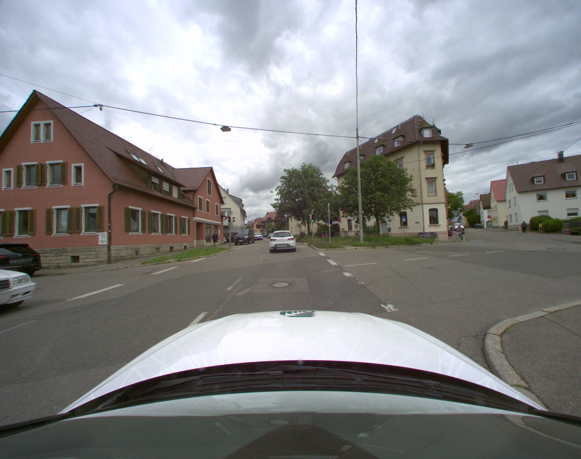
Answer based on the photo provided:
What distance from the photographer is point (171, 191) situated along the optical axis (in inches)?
748

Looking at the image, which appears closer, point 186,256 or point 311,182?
point 186,256

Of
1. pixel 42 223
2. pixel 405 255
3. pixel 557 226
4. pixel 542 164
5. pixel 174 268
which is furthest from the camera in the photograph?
pixel 542 164

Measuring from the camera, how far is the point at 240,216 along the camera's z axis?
42.1 metres

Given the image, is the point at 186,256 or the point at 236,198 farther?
the point at 236,198

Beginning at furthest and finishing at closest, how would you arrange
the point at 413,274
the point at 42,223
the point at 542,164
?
the point at 542,164 → the point at 42,223 → the point at 413,274

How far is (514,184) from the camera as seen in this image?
39.6 metres

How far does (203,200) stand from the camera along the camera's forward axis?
24.7 m

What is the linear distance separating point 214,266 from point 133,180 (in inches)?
410

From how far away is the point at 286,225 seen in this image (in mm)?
75424

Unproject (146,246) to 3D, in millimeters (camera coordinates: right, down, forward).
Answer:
(-10440, 1281, 15303)

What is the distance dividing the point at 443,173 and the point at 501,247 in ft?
58.8

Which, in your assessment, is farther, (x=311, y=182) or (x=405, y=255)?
(x=311, y=182)

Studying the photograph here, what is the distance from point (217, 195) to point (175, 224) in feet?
34.6

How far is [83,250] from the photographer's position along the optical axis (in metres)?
12.6

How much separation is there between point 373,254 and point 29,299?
12.0 m

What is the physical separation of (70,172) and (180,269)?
1072 cm

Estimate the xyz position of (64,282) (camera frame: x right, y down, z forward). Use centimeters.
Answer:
(-845, 195, 797)

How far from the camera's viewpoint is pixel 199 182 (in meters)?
23.4

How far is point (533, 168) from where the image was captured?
127 ft

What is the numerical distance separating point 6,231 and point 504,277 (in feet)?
79.4

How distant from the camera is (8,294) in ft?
14.5

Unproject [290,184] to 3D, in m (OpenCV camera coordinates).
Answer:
(-0.60, -6.11, 30.73)
